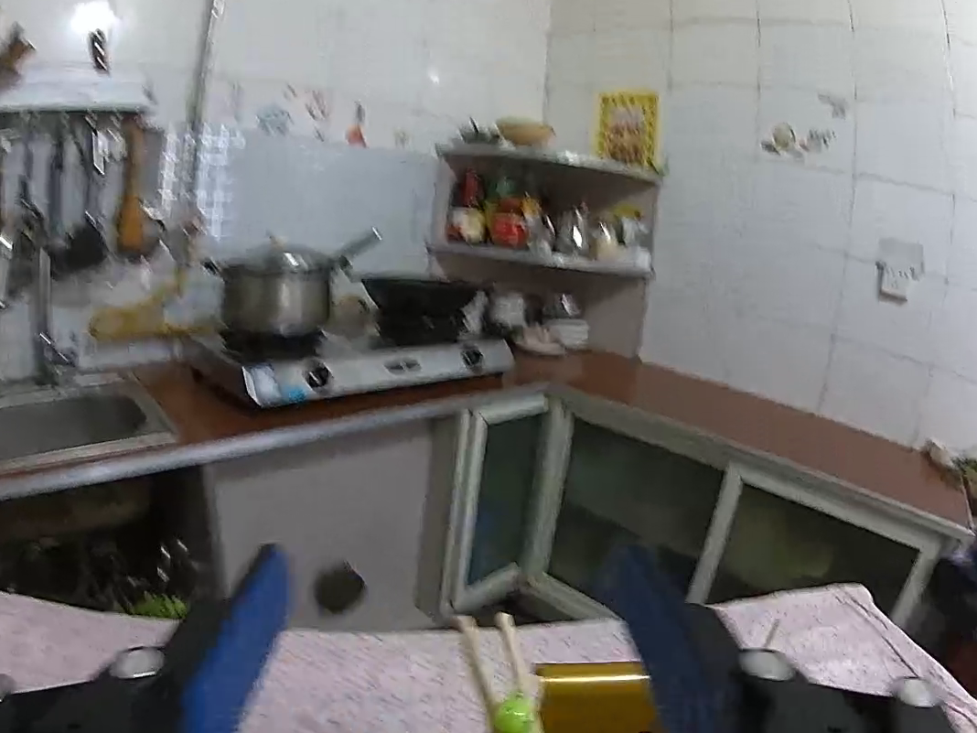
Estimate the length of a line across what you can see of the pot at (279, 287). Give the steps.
Actual span ≈ 18.3 cm
Opposite edges: (291, 246), (300, 336)
Span in the image = sqrt((300 - 291)^2 + (336 - 246)^2) = 90 px
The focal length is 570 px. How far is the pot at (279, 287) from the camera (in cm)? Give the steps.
Depth = focal length * actual span / span in the image = 570 * 18.3 / 90 = 115.9 cm
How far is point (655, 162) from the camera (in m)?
1.717
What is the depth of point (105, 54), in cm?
93.8
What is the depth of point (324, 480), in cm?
112.5
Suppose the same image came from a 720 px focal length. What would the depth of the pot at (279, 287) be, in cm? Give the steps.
Depth = focal length * actual span / span in the image = 720 * 18.3 / 90 = 146.4 cm
